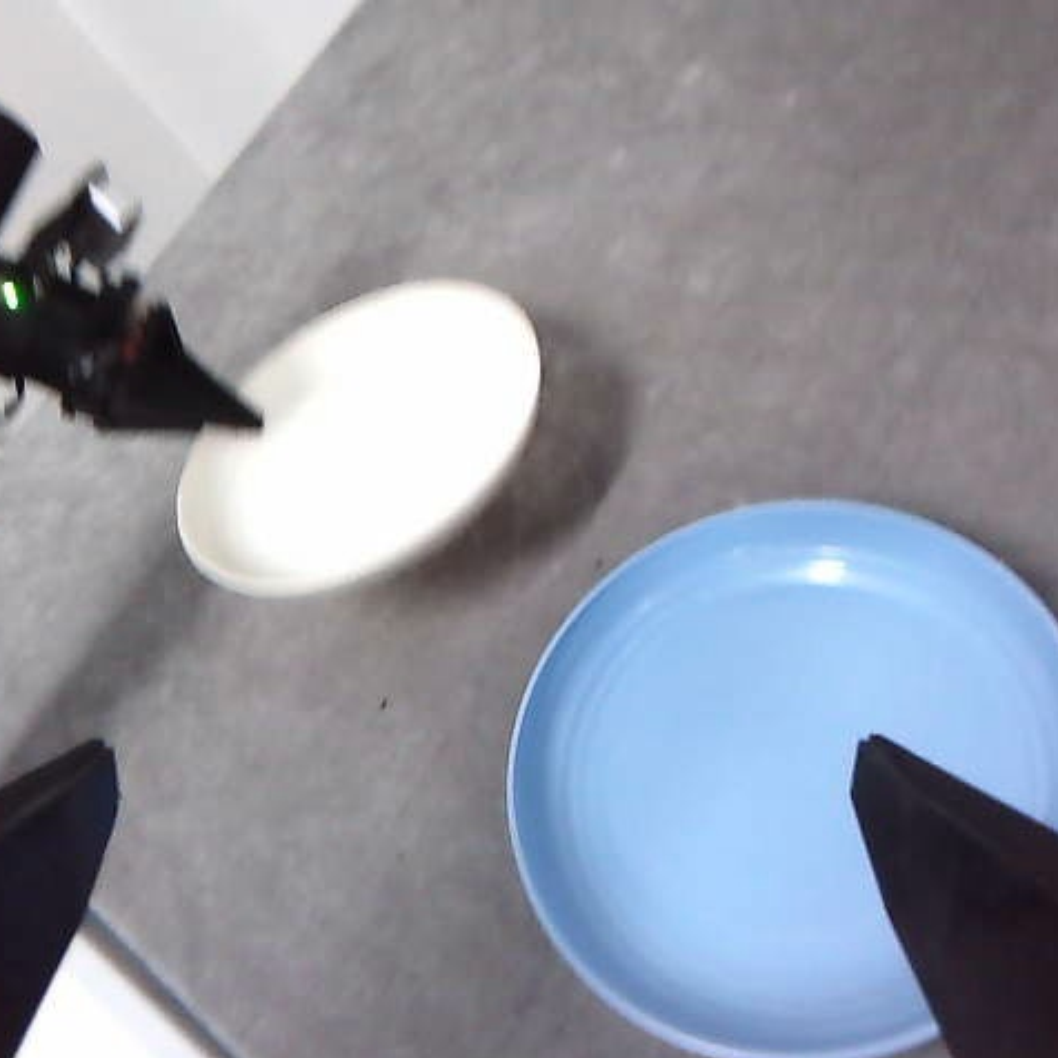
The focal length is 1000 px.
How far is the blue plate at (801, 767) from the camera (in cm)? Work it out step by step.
Real size ≈ 19.8 cm
Edge pixels: (605, 1003), (984, 549)
Size in the image = √((984 − 605)² + (1003 − 549)²) = 591 px
Distance = focal length × real size ÷ size in the image = 1000 × 19.8 ÷ 591 = 33.5 cm
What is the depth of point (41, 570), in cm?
66.6
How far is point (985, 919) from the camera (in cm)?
9.5
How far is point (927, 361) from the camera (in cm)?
42.3
